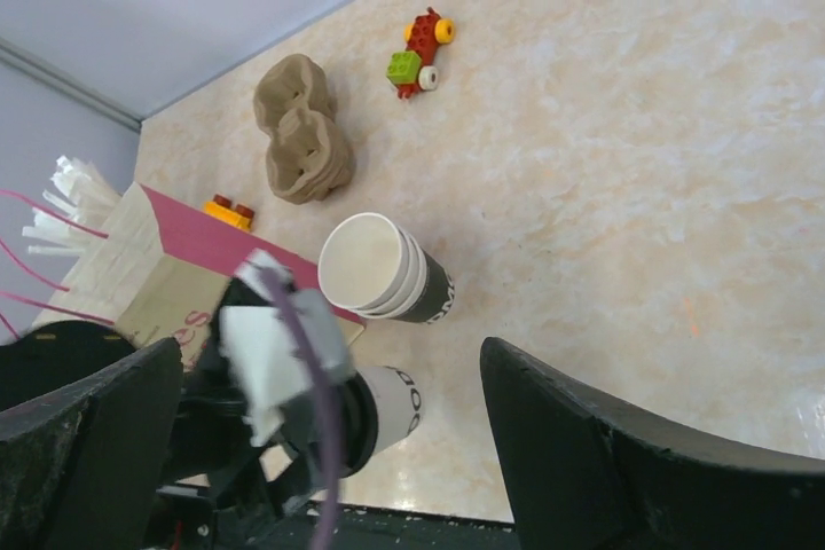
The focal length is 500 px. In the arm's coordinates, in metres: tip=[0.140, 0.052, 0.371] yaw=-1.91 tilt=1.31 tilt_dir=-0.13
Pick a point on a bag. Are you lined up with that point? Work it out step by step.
Bag: at (142, 285)
Going straight down, the gripper lands at: (587, 426)
Error right in the picture ≈ -0.253 m
Error up in the picture ≈ 0.098 m
Picture right, in the arm's axes = (cos(yaw), sin(yaw)) = (cos(-1.91), sin(-1.91)) = (-0.333, -0.943)
Picture up, in the arm's axes = (-sin(yaw), cos(yaw)) = (0.943, -0.333)
Move = error right × picture right + error up × picture up = -0.253 × (-0.333, -0.943) + 0.098 × (0.943, -0.333) = (0.177, 0.206) m
Goal = tip + move = (0.140, 0.052) + (0.177, 0.206) = (0.317, 0.258) m
Length of the move = √(0.177² + 0.206²) = 0.272 m
Lined up (within 0.02 m)? 0.272 ≥ 0.02, so no
